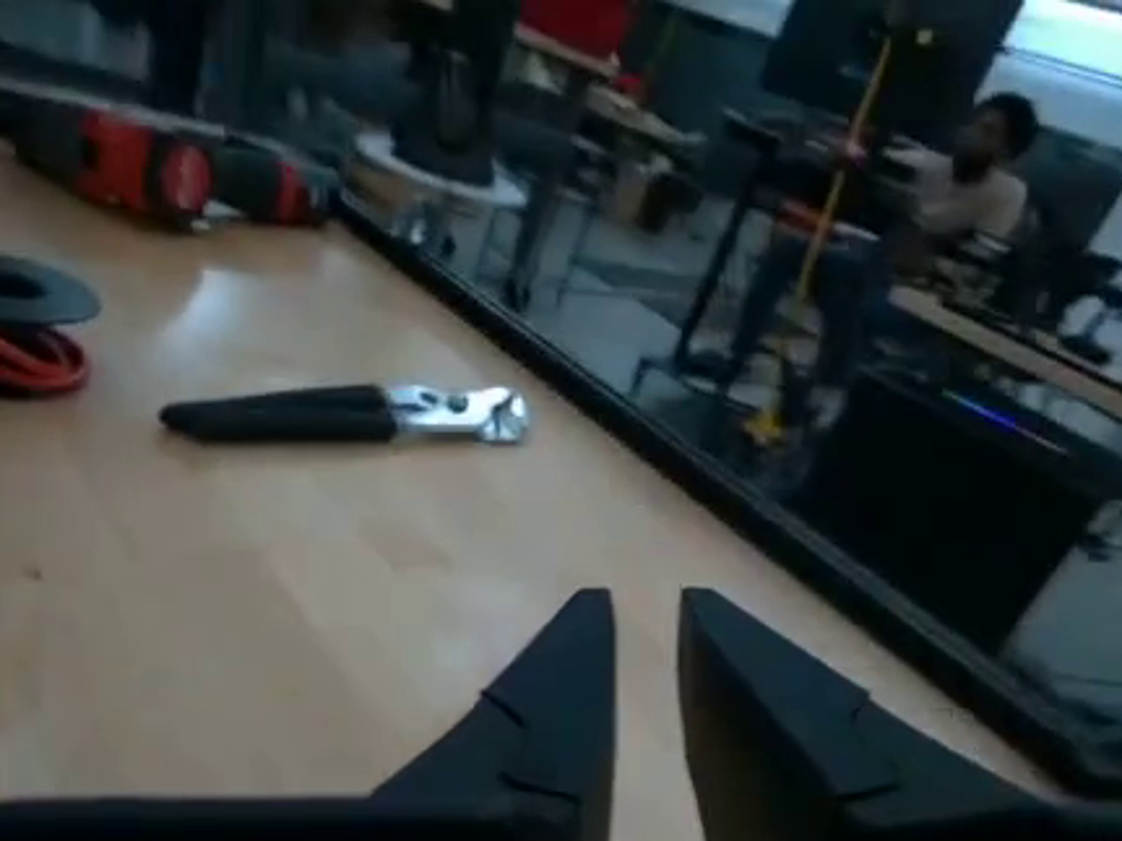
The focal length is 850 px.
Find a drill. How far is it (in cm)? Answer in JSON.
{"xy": [149, 167], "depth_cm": 52.0}
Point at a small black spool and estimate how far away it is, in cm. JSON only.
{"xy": [11, 295], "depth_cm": 34.6}
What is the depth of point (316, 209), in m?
0.668
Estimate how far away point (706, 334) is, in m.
3.342
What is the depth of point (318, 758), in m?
0.241
